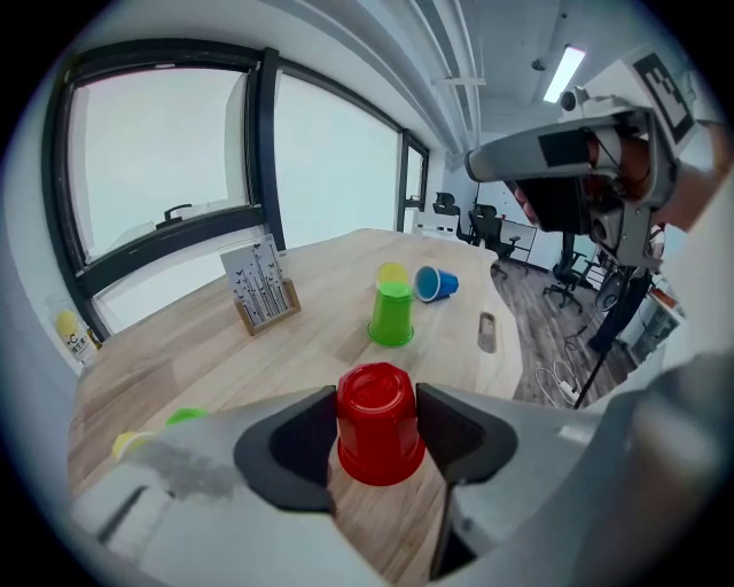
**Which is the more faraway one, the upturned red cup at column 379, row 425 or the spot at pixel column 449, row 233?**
spot at pixel column 449, row 233

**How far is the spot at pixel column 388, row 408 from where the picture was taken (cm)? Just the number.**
9

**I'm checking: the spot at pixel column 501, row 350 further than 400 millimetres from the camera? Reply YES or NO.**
NO

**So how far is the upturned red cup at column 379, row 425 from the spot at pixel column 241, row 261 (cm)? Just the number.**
28

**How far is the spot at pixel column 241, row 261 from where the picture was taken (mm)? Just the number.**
228

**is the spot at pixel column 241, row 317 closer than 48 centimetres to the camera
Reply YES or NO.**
YES

